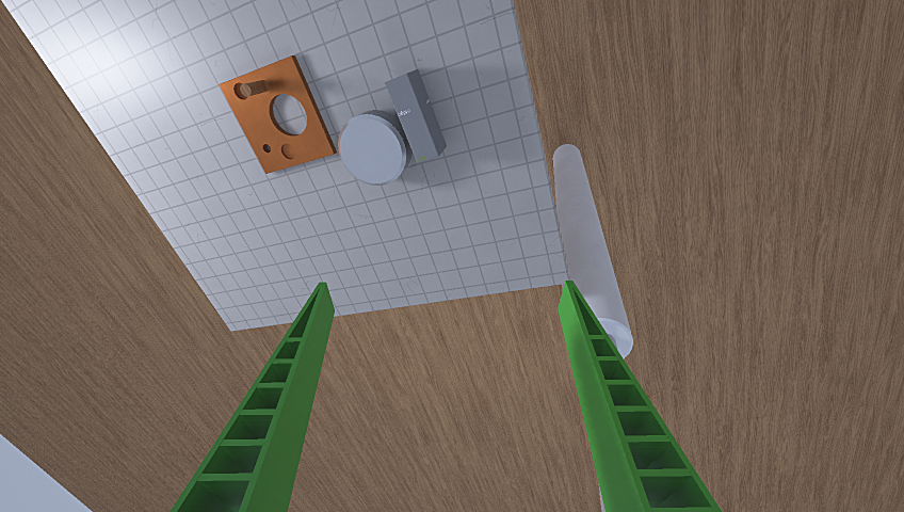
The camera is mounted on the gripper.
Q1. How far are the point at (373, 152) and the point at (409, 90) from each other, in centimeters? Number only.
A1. 8.7

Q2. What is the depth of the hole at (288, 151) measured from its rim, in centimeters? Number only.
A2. 0.4

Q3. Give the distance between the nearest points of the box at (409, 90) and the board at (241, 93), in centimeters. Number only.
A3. 11.0

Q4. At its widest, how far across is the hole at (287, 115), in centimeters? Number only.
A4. 5.0

